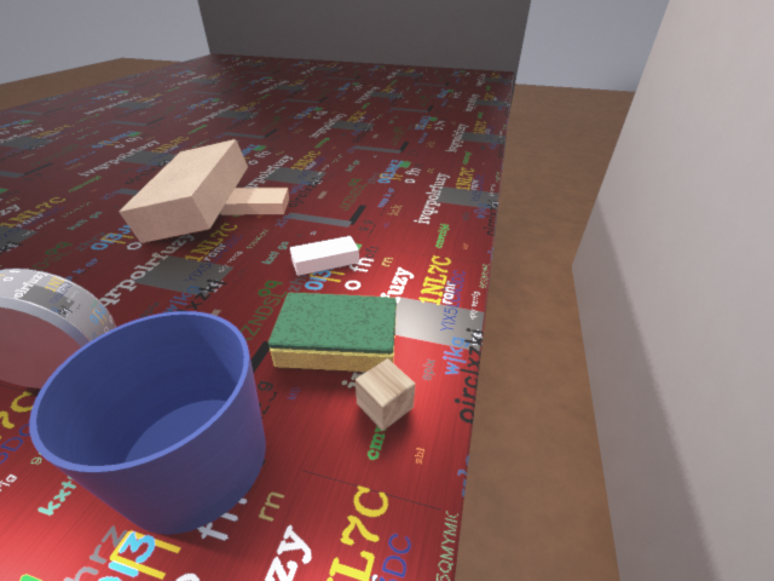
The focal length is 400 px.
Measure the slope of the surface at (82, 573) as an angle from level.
0°
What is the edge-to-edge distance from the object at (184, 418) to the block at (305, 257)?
14.7 cm
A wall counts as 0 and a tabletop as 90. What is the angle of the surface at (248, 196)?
90°
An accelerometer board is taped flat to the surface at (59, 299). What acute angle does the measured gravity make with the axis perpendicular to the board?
46°
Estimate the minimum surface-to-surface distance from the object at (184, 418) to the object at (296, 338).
3.6 cm
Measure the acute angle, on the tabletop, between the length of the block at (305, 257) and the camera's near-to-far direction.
68°
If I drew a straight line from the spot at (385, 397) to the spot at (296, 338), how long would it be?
8.2 cm
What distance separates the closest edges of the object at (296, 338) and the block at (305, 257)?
5.8 cm
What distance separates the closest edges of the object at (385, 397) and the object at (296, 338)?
0.8 cm
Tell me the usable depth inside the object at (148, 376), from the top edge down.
7.4 cm
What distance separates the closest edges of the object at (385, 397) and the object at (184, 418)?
6.1 cm
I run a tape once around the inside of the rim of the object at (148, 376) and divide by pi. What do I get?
9.0 cm
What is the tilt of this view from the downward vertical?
51°
